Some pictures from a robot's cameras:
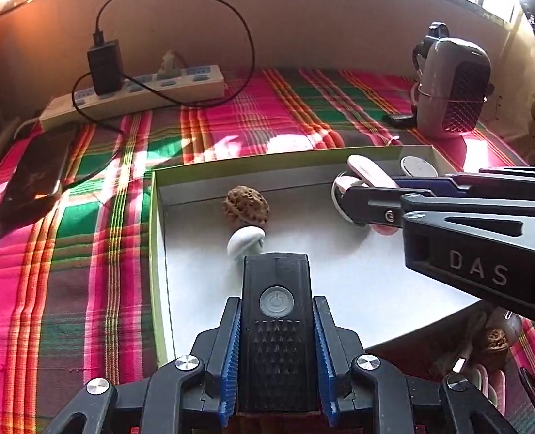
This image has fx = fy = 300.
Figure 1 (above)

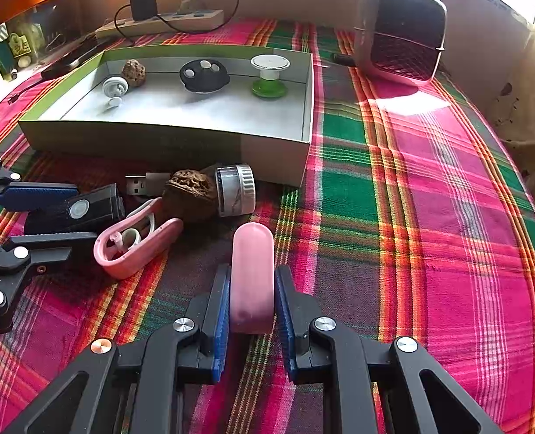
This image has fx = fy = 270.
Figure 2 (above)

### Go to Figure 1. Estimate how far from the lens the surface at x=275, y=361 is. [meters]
Approximately 0.093 metres

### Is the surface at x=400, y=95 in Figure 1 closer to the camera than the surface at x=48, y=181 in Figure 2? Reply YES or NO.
NO

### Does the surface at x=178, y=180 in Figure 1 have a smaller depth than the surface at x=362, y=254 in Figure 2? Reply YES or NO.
NO

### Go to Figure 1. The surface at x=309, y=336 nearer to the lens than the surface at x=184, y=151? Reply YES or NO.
YES

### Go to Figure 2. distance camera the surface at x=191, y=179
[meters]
Approximately 0.134 metres

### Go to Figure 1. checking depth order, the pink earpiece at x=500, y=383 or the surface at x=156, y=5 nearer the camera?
The pink earpiece at x=500, y=383

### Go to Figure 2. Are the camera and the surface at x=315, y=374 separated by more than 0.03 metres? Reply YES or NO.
YES

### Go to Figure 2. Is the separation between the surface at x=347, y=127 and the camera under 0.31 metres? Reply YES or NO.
YES

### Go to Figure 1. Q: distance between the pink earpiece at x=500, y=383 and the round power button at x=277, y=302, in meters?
Approximately 0.149 metres

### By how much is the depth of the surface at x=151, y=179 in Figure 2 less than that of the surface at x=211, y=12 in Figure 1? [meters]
0.236 metres

